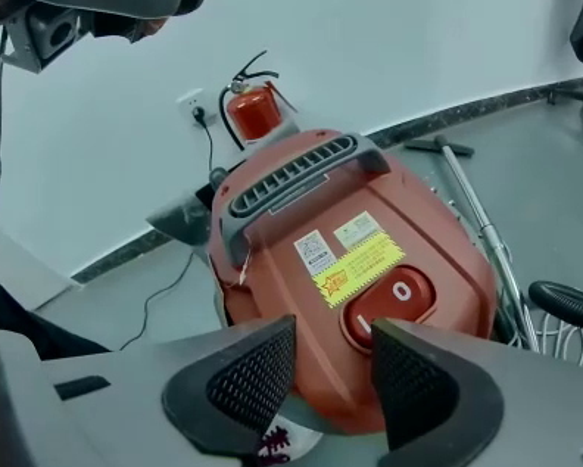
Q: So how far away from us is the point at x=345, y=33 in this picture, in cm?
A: 45.6 centimetres
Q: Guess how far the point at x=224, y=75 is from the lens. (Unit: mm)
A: 520 millimetres
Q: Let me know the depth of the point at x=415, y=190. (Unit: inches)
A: 6.2 inches
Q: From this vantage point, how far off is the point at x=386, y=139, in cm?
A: 73.3 centimetres
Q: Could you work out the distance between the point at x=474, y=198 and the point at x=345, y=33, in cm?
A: 59.1 centimetres
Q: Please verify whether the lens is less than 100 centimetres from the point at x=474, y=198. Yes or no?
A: yes
